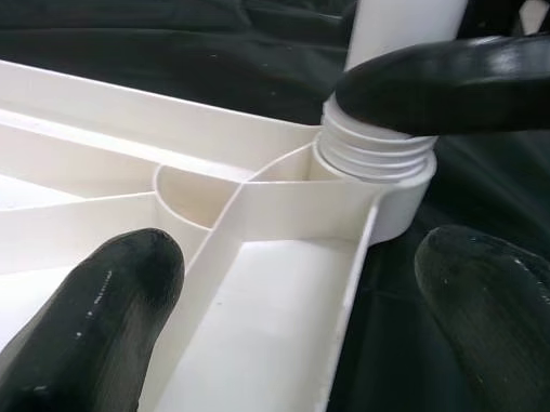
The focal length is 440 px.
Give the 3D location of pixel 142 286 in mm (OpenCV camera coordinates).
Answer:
(-24, 14, 77)

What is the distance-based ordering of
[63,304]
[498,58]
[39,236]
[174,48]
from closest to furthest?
[63,304], [498,58], [39,236], [174,48]

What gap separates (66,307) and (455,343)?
6.9cm

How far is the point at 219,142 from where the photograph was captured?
216 mm

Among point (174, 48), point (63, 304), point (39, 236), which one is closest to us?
point (63, 304)

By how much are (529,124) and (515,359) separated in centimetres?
9.4

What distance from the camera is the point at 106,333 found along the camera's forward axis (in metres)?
0.062

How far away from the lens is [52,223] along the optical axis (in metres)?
0.171

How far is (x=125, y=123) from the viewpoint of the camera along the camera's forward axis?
0.219 m

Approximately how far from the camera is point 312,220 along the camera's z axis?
0.618ft

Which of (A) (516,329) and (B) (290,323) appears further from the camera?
(B) (290,323)

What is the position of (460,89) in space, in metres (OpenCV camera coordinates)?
(0.057, -0.036, 0.136)

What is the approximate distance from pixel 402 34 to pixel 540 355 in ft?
0.398

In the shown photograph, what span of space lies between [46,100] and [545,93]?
21.9 cm

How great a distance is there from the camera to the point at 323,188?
7.10 inches

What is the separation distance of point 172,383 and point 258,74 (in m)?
0.286

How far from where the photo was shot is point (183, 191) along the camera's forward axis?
197 mm

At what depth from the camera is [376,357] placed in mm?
171

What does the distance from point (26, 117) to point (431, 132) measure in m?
0.202

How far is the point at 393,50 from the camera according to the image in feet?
0.511

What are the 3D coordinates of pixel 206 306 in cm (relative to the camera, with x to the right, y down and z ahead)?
(-2.6, 3.8, 16.3)

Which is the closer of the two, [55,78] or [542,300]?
[542,300]

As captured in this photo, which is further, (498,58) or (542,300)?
(498,58)
